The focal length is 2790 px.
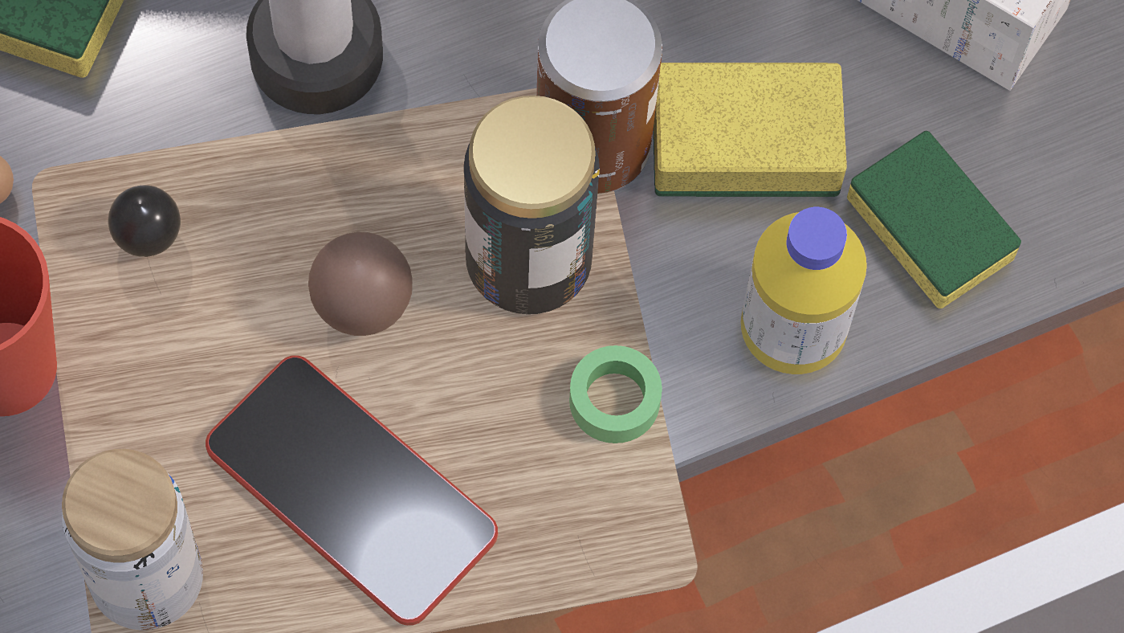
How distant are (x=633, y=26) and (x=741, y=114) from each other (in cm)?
10.9

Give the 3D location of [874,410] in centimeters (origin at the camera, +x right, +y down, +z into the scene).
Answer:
(28.0, 8.4, 250.0)

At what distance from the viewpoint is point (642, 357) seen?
152.1 centimetres

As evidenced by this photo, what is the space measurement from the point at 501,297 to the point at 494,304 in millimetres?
15

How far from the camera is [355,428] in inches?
59.54

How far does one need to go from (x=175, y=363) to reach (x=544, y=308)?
20.5 centimetres

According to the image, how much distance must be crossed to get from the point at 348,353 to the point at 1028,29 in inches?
16.39

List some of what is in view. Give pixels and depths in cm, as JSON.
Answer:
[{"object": "jar", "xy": [132, 539], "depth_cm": 136.1}]

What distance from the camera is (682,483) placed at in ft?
8.098

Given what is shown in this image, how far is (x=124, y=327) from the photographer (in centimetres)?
154.1

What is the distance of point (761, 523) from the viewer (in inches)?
96.68

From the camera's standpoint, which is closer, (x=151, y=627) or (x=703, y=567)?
(x=151, y=627)

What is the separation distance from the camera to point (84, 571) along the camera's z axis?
140.4 centimetres

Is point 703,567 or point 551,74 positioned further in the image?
point 703,567

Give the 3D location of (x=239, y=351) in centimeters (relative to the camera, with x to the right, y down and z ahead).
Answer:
(-17.7, 1.9, 153.7)

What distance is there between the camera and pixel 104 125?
1590mm

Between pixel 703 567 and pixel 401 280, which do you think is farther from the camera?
pixel 703 567

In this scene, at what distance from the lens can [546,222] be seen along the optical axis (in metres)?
1.439
